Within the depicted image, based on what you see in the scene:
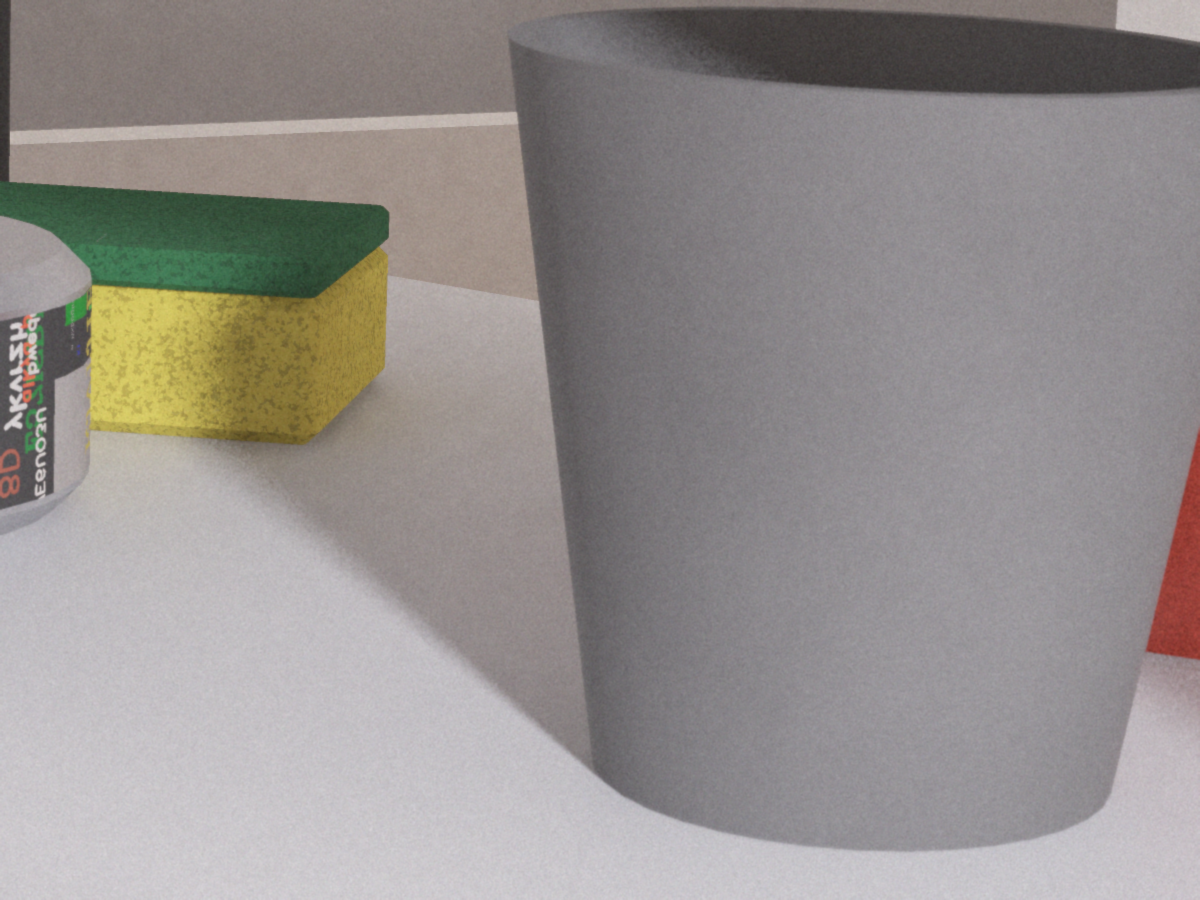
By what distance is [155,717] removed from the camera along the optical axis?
0.414m

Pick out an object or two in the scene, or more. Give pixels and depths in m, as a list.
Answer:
- cup (864,404): 0.362 m

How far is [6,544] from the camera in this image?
48.8 cm

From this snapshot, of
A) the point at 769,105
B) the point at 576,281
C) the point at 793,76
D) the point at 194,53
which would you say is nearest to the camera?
the point at 769,105

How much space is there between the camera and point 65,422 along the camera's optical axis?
0.496 meters

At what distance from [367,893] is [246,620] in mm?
100

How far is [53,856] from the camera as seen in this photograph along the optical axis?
1.230ft

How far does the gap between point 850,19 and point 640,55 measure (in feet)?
0.088

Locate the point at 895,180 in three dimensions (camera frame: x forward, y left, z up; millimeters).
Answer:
(353, -28, 26)

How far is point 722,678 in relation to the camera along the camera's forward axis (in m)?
0.377

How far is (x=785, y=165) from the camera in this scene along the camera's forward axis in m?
0.355

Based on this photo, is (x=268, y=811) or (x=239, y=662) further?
(x=239, y=662)

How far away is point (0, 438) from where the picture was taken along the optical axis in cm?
48.3

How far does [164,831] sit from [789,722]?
0.064m

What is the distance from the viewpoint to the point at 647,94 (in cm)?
36.0

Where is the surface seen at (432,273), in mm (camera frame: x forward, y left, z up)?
(902, 40, 43)

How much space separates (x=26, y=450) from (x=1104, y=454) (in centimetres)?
17.1

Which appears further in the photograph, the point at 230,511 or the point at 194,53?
the point at 194,53
